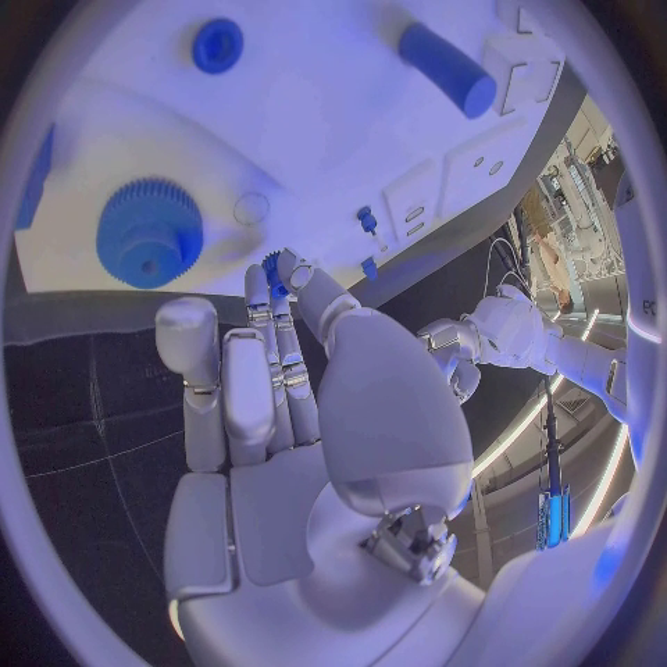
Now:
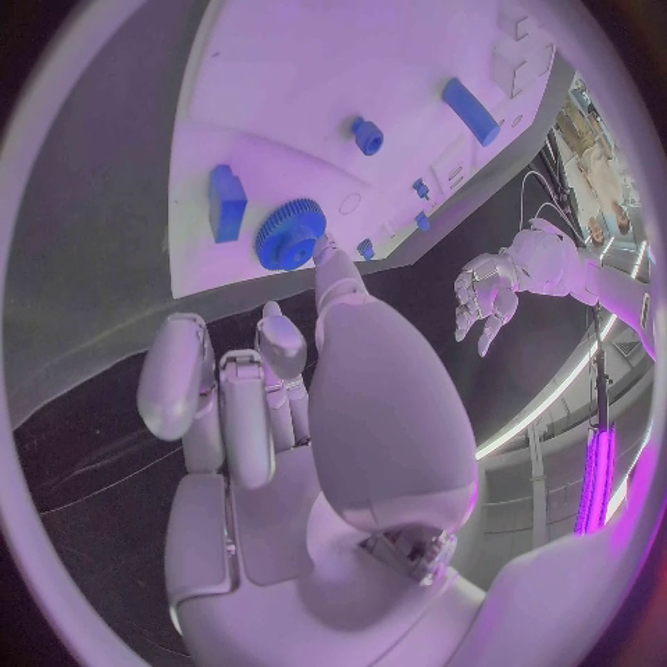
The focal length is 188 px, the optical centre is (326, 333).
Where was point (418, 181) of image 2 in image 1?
[365, 209]
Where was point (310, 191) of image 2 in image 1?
[171, 169]
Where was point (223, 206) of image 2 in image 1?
moved
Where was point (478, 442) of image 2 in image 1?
hidden
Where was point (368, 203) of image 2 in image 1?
[284, 218]
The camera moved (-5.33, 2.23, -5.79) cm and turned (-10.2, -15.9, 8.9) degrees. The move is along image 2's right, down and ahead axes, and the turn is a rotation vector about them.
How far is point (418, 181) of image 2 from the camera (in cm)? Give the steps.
Match in image 1: (365, 209)
Lens distortion: too large to triangulate
Estimated depth ~ 17.9 cm
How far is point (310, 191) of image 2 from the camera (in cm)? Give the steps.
Match in image 1: (171, 169)
Lens distortion: too large to triangulate
Estimated depth ~ 12.3 cm
